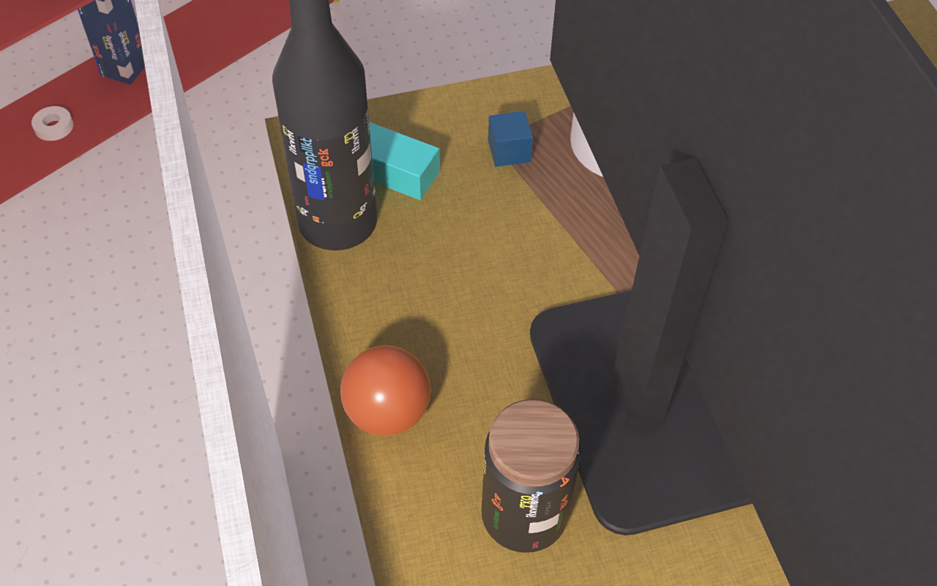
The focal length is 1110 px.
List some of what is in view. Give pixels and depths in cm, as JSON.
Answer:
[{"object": "monitor", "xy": [760, 277], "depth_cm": 68.1}, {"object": "ball", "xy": [385, 390], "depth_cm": 87.5}]

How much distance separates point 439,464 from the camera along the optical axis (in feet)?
3.00

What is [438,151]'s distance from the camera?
42.19 inches

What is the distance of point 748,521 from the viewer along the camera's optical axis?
0.89 meters

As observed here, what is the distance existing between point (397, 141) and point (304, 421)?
0.80 m

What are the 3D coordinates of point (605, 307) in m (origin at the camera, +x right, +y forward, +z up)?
(0.123, 0.995, -0.013)

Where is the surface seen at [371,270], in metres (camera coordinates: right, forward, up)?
(-0.090, 1.028, 0.021)

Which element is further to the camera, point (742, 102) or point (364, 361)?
point (364, 361)

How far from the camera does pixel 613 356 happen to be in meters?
0.96

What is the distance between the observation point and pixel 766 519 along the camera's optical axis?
0.76m

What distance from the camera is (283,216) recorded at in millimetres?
2003

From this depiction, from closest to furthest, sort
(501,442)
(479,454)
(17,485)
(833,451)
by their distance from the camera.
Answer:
(833,451) → (501,442) → (479,454) → (17,485)

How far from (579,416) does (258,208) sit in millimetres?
1209

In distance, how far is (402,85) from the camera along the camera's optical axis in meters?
2.20

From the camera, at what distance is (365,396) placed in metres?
0.88

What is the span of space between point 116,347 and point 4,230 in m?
0.35

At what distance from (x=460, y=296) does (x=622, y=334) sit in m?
0.18

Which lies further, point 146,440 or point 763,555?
point 146,440
